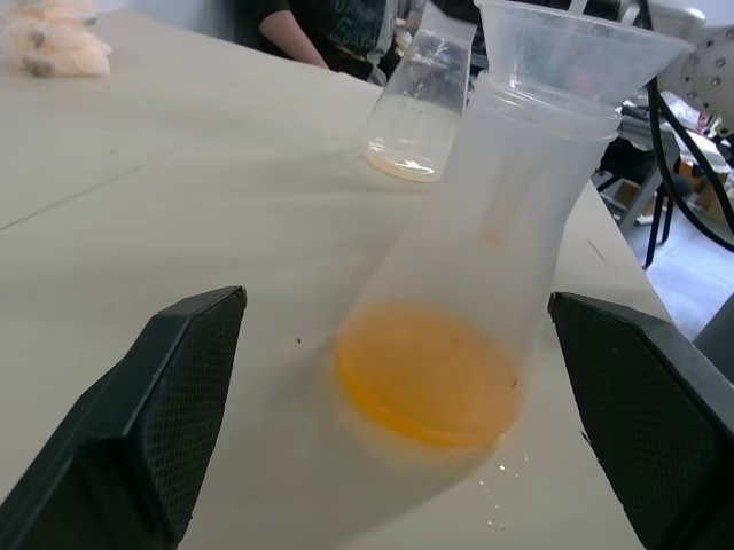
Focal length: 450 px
Depth of the surface at [599, 289] from the viewer (centimetres)? Leave out the unit.
34.6
i need the depth for the surface at [650, 527]
In centimetres, please. Leave out the unit.
6.7
How far from the camera would you say the surface at [17, 225] is (centimetres)? Leave out the unit.
24.4
